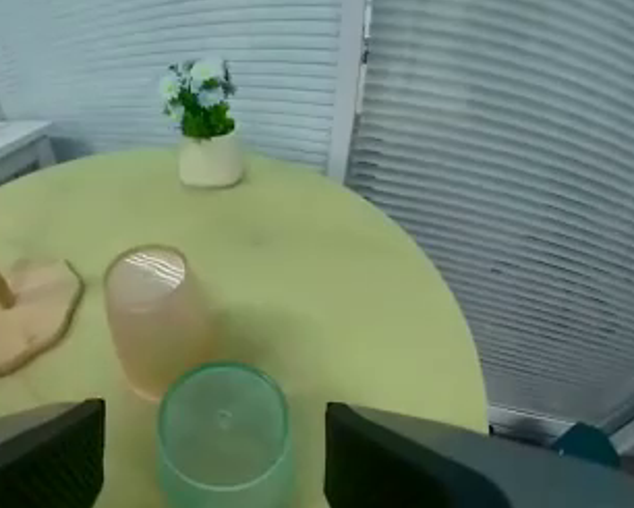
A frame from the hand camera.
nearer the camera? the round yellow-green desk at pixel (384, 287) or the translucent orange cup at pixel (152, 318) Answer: translucent orange cup
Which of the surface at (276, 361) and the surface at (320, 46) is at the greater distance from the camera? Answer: surface at (320, 46)
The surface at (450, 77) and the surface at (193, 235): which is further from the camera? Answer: surface at (450, 77)
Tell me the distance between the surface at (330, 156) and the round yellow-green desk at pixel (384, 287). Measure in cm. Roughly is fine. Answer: 30
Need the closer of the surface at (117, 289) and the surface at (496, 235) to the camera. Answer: surface at (117, 289)
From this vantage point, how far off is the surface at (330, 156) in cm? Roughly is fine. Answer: 54
